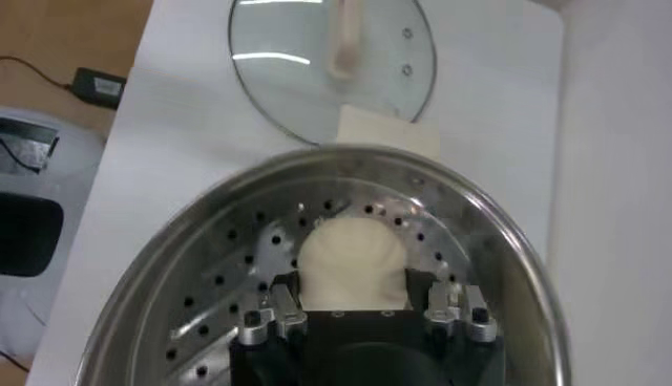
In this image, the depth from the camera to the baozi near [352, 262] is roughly 23.5 cm.
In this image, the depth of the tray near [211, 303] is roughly 24.8 cm.
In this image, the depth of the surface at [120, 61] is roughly 112.0 cm.
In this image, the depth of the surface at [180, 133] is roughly 40.6 cm.
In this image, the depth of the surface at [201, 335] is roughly 24.3 cm.
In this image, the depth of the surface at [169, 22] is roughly 42.3 cm.
